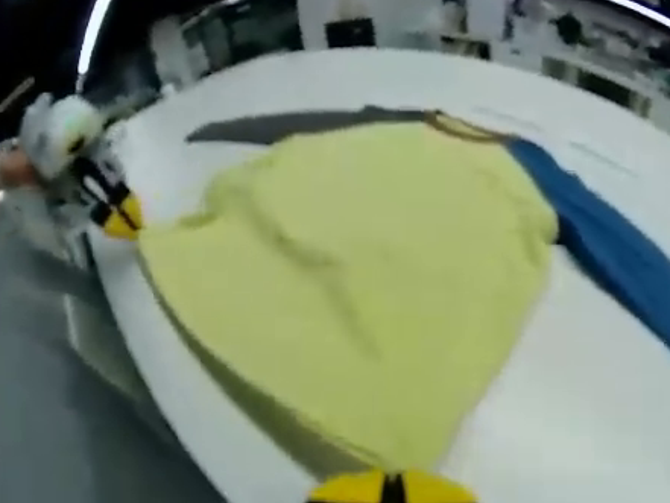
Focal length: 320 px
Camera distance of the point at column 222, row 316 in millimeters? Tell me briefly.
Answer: 220 mm or so.
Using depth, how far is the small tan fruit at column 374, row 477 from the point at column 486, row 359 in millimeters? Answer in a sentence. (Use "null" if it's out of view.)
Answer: null
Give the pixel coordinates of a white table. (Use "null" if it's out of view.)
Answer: column 616, row 430
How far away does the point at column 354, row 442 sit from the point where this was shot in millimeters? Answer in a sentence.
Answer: Its depth is about 132 mm.
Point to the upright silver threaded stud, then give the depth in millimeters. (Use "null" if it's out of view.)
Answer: null
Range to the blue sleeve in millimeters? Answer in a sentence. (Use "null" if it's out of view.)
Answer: It's about 175 mm away.
